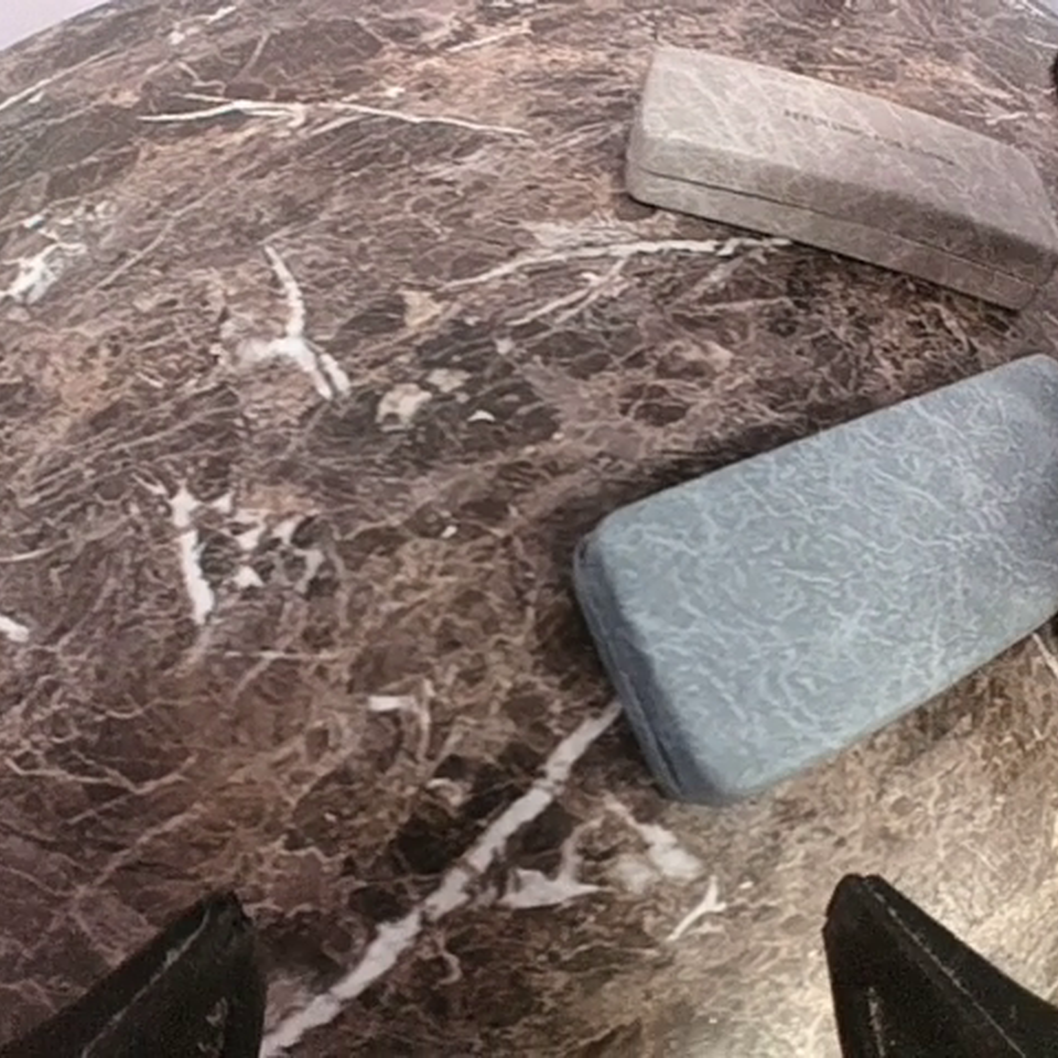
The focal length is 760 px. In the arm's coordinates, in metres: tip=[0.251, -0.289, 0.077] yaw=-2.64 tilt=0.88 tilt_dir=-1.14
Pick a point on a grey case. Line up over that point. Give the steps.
Grey case: at (785, 600)
Going straight down, the gripper lands at: (524, 912)
Offset right in the image ≈ 0.052 m
Offset up in the image ≈ 0.060 m
Image right, in the arm's axes = (cos(yaw), sin(yaw)) = (cos(-2.64), sin(-2.64)) = (-0.877, -0.481)
Image up, in the arm's axes = (-sin(yaw), cos(yaw)) = (0.481, -0.877)
Move = offset right · image right + offset up · image up = 0.052 · (-0.877, -0.481) + 0.060 · (0.481, -0.877) = (-0.017, -0.078) m
New position = tip + move = (0.251, -0.289) + (-0.017, -0.078) = (0.234, -0.367) m
Length of the move = √((-0.017)² + (-0.078)²) = 0.080 m
Lined up already (within 0.02 m)? 0.080 ≥ 0.02, so no
